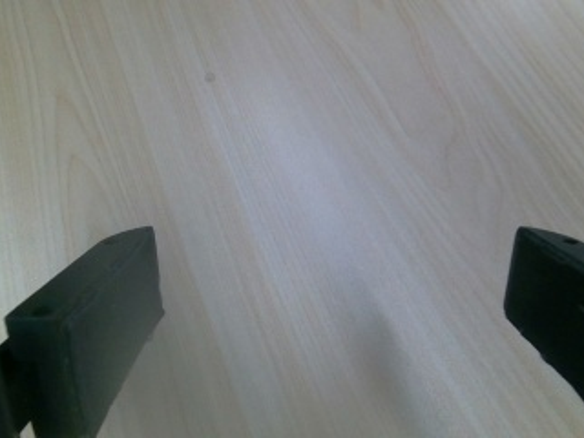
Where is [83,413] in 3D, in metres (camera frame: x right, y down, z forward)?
(-0.035, 0.032, 0.066)

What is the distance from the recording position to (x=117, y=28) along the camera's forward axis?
23.0cm

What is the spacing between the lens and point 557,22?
0.720ft

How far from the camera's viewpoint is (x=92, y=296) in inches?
2.71

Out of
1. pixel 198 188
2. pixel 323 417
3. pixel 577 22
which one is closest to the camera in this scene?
pixel 323 417

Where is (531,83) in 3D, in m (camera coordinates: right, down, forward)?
(0.127, -0.072, 0.207)

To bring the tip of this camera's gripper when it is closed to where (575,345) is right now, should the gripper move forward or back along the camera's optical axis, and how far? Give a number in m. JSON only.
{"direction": "back", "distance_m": 0.035}

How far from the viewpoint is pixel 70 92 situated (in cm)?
21.6

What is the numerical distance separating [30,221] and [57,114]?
6.1cm

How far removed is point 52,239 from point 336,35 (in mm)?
182

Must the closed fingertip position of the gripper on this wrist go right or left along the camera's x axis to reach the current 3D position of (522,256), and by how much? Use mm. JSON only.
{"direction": "right", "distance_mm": 43}

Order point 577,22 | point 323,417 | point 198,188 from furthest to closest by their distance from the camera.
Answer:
point 577,22 > point 198,188 > point 323,417

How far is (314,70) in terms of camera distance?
215 mm

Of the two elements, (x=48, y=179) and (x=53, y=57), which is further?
(x=53, y=57)

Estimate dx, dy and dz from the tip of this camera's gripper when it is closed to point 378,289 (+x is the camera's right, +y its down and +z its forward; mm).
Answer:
(28, 24, 61)

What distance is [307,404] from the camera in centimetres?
15.9

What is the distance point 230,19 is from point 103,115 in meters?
0.09

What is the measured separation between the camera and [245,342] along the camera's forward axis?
0.552ft

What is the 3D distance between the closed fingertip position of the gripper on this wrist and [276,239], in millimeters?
73

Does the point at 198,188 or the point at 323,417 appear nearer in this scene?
the point at 323,417

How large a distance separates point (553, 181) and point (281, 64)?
0.492 ft

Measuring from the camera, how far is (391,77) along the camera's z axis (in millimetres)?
211

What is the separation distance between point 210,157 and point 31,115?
102 mm

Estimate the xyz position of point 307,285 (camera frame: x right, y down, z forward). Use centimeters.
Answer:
(0.7, 2.9, 17.5)

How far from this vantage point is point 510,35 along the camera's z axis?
0.22 m

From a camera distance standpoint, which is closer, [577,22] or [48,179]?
[48,179]

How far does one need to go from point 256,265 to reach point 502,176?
0.411 ft
